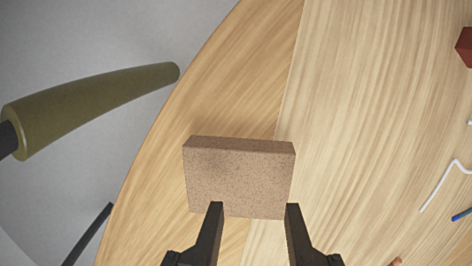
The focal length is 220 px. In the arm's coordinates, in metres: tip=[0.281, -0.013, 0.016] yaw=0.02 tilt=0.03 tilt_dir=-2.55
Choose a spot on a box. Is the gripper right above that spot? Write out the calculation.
Box: at (238, 176)
Spot straight below the gripper: (255, 189)
Offset right in the picture ≈ -0.013 m
Offset up in the picture ≈ 0.012 m
Picture right, in the arm's axes = (cos(yaw), sin(yaw)) = (cos(0.02), sin(0.02)) = (1.000, 0.020)
Picture up, in the arm's axes = (-sin(yaw), cos(yaw)) = (-0.020, 1.000)
Move = offset right * picture right + offset up * picture up = -0.013 * (1.000, 0.020) + 0.012 * (-0.020, 1.000) = (-0.013, 0.012) m
New position = tip + move = (0.281, -0.013) + (-0.013, 0.012) = (0.268, -0.001) m
Length of the move = sqrt((-0.013)^2 + 0.012^2) = 0.018 m
Lined up (within 0.02 m)? 0.018 < 0.02, so yes
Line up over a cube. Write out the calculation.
Cube: at (471, 50)
Spot straight below the gripper: (255, 189)
Offset right in the picture ≈ 0.192 m
Offset up in the picture ≈ 0.138 m
Picture right, in the arm's axes = (cos(yaw), sin(yaw)) = (cos(0.02), sin(0.02)) = (1.000, 0.020)
Picture up, in the arm's axes = (-sin(yaw), cos(yaw)) = (-0.020, 1.000)
Move = offset right * picture right + offset up * picture up = 0.192 * (1.000, 0.020) + 0.138 * (-0.020, 1.000) = (0.189, 0.142) m
New position = tip + move = (0.281, -0.013) + (0.189, 0.142) = (0.470, 0.129) m
Length of the move = sqrt(0.189^2 + 0.142^2) = 0.236 m
Lined up before the move (within 0.02 m)? 0.236 >= 0.02, so no
